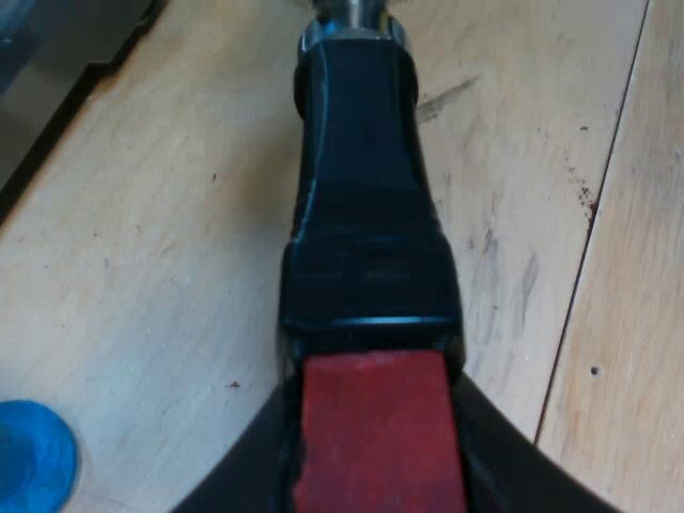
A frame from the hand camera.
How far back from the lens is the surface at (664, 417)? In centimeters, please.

It's roughly 27.3 centimeters from the lens.

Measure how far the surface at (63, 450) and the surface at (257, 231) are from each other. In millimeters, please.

My estimate is 120 millimeters.

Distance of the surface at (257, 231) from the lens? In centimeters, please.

Around 29.8 centimeters.

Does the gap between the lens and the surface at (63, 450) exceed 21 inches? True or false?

false

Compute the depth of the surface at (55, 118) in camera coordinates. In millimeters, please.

Its depth is about 296 millimeters.

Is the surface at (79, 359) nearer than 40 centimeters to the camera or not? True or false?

true

